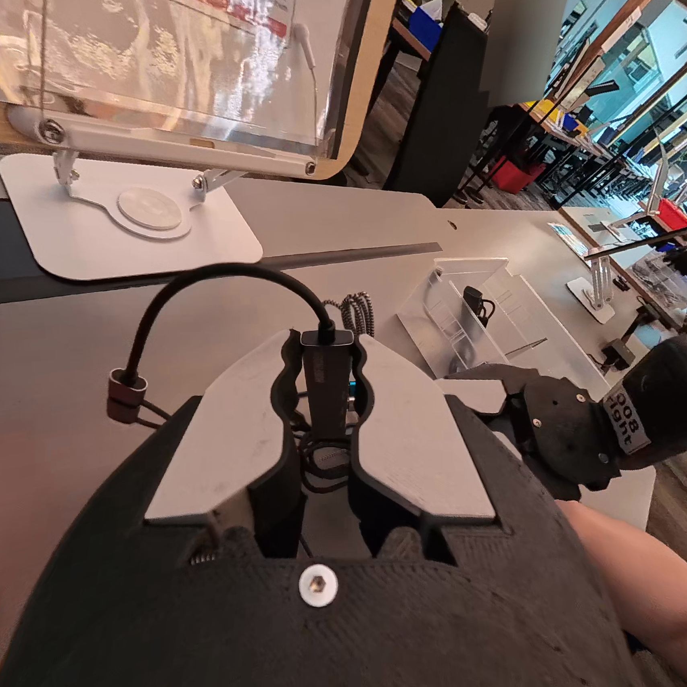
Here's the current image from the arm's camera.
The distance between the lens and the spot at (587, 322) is 39.7 inches.
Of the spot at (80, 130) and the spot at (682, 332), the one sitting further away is the spot at (682, 332).
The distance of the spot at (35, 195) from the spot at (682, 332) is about 94.5 inches.
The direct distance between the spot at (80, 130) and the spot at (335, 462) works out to 10.0 inches.
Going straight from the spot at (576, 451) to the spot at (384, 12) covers 15.1 inches.
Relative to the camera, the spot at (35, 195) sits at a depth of 12.0 inches.
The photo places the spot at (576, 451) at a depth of 8.3 inches.
